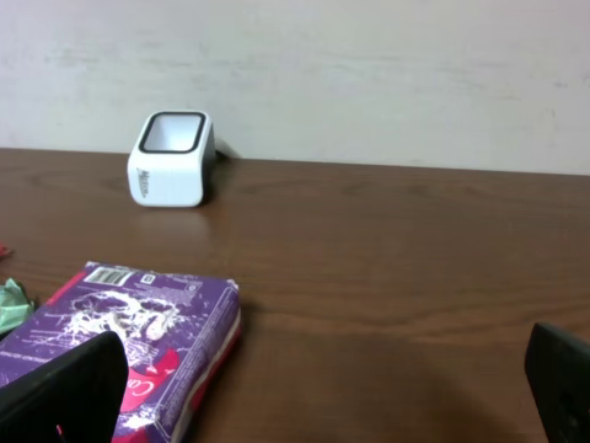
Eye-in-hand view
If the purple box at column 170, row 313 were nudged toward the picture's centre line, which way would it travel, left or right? Right.
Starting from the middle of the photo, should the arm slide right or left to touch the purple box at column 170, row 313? Left.
